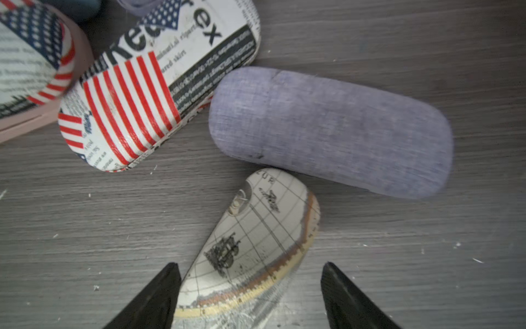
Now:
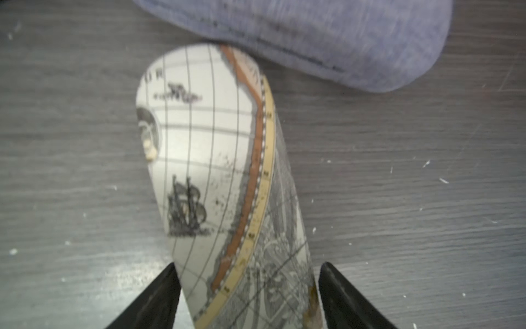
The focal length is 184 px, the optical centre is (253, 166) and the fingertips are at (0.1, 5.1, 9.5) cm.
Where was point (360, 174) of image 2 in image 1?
[394, 255]
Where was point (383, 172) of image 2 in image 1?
[415, 253]
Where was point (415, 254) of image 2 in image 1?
out of view
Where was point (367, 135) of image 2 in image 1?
[397, 222]
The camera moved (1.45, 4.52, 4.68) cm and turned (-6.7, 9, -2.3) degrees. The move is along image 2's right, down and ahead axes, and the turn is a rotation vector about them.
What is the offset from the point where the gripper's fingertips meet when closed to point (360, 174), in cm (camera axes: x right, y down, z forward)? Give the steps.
Same point in image 1: (394, 255)
Lens distortion: small, but non-square pixels can throw off triangulation
Depth ≈ 11.6 cm
Right of the camera = (x − centre x) × depth / focal length = (360 − 253) × 11.6 / 184 = 6.7 cm
Down from the camera = (y − centre y) × depth / focal length = (174 − 166) × 11.6 / 184 = 0.5 cm
Offset = (right, down, depth) − fingertips = (6.7, 0.5, 11.6) − (0.1, 5.1, 9.5) = (6.6, -4.6, 2.1) cm
If I closed now, would that point be between the fingertips? no
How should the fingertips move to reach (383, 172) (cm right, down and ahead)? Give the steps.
Same point in image 1: (415, 253)
Lens distortion: small, but non-square pixels can throw off triangulation
Depth ≈ 11.7 cm
Right of the camera = (x − centre x) × depth / focal length = (383 − 253) × 11.7 / 184 = 8.3 cm
Down from the camera = (y − centre y) × depth / focal length = (172 − 166) × 11.7 / 184 = 0.4 cm
Offset = (right, down, depth) − fingertips = (8.3, 0.4, 11.7) − (0.1, 5.1, 9.5) = (8.2, -4.7, 2.2) cm
If I closed now, would that point be between the fingertips? no
